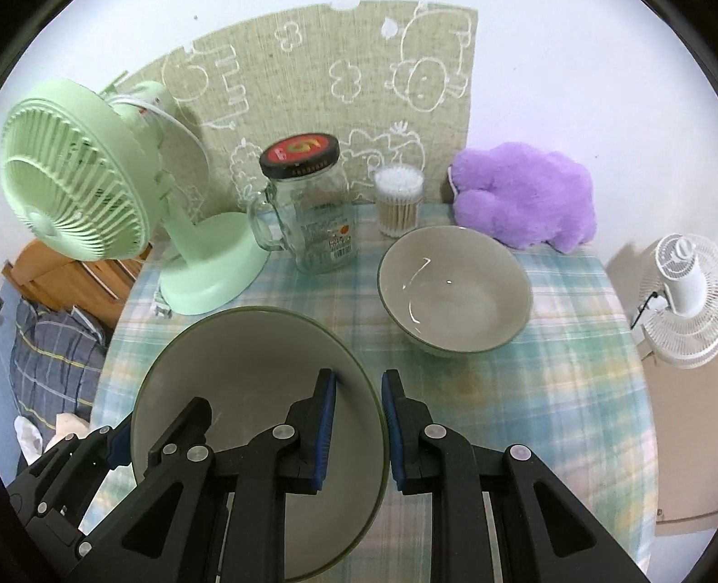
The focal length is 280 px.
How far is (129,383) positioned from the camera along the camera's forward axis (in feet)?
0.80

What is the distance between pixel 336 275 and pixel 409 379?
0.14 metres

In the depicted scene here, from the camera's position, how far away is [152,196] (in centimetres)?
16.0

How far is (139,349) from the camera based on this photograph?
27.2 cm

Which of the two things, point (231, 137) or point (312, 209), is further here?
point (231, 137)

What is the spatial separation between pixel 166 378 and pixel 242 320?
5.4cm

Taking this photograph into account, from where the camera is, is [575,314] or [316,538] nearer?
[316,538]

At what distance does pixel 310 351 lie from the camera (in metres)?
0.12

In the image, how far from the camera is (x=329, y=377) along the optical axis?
0.353 ft

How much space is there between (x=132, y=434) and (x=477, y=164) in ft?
1.29

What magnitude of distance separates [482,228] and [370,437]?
0.29m

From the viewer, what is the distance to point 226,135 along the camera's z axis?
0.30 meters

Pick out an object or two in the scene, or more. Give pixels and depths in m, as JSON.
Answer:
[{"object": "swab tub", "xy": [399, 201], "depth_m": 0.292}, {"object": "table", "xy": [540, 405], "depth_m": 0.205}]

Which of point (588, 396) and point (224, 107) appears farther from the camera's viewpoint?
point (224, 107)

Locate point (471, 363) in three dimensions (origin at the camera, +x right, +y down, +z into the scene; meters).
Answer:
(0.105, 0.066, 0.238)

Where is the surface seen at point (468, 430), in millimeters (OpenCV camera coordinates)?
(93, 116, 203)

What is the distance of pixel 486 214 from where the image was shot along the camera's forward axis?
29.5cm

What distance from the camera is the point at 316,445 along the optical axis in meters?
0.07
